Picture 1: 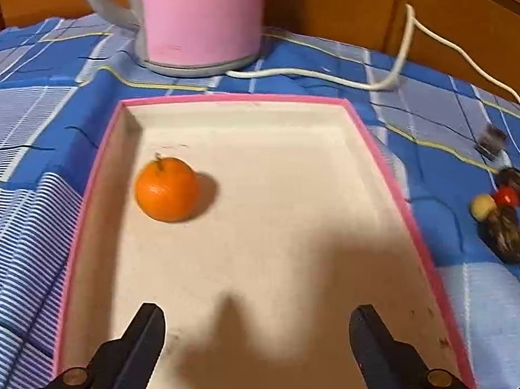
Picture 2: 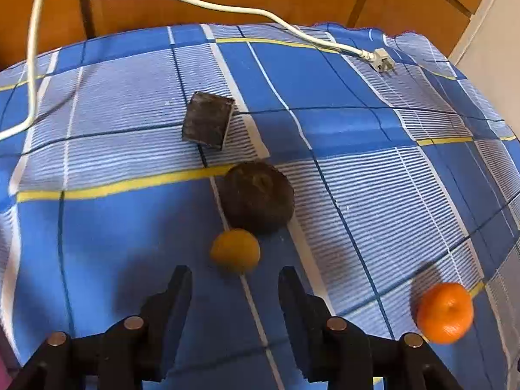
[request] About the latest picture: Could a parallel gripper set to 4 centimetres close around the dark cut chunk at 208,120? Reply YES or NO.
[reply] YES
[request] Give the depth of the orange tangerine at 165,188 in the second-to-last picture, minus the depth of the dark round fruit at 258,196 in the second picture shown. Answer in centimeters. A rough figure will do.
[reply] 5 centimetres
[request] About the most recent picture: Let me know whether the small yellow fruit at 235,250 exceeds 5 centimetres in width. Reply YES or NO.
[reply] NO
